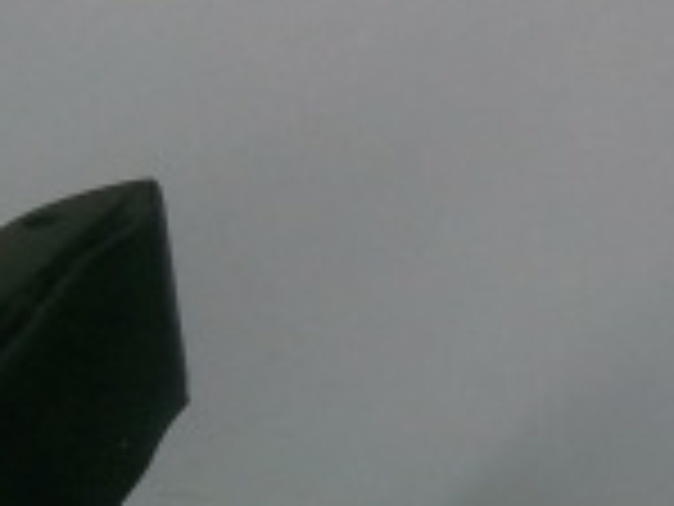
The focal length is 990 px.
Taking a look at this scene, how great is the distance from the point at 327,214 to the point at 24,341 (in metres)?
0.125

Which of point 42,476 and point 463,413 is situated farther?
point 463,413

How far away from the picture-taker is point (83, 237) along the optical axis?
0.085 meters

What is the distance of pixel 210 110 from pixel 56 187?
0.034m

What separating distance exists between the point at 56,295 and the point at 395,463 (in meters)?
0.096

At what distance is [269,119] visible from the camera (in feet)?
0.707

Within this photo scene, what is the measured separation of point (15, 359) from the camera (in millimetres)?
75

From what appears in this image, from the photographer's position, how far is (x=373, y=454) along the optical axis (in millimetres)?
166

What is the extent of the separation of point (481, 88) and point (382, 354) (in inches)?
2.83

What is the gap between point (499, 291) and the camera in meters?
0.183

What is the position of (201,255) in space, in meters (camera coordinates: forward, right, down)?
(0.195, -0.024, 0.000)

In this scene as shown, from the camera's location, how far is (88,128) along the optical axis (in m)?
0.218

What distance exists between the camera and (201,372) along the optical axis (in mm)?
179

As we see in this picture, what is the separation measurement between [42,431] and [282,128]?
14.2cm

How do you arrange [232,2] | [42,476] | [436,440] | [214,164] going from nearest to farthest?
[42,476], [436,440], [214,164], [232,2]

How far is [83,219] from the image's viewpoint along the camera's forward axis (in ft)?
0.285

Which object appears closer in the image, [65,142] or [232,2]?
[65,142]

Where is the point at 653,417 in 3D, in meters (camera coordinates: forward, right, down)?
(0.164, 0.054, 0.029)

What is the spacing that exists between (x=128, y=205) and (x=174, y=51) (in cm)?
14.9

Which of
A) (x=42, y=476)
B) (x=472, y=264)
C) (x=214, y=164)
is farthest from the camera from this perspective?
(x=214, y=164)

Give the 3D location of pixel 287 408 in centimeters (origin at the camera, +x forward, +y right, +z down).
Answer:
(17.3, -0.7, 2.6)

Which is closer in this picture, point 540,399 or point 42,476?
point 42,476

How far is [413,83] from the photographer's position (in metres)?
0.220
